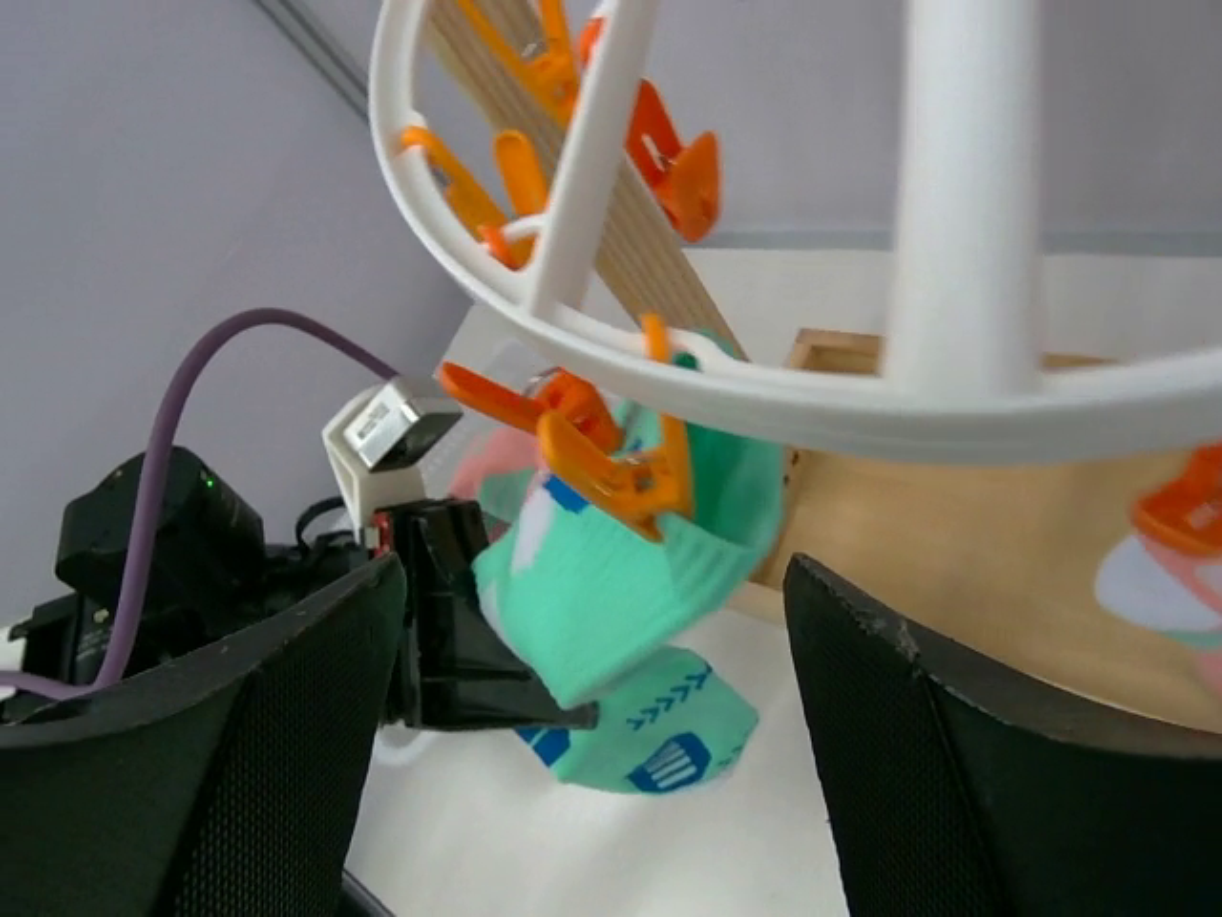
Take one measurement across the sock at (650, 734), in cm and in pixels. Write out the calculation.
Physical size ≈ 9.0 cm
Edge pixels: (567, 782), (731, 688)
Apparent size = √((731 - 567)² + (782 - 688)²) = 189 px
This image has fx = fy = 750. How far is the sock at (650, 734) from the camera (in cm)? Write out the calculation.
Depth = focal length · physical size / apparent size = 750 · 9.0 / 189 = 35.7 cm
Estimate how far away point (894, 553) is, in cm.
55.1
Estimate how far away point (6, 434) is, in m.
0.686
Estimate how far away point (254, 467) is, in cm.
87.3
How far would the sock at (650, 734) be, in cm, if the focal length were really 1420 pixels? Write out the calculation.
Depth = focal length · physical size / apparent size = 1420 · 9.0 / 189 = 67.6 cm
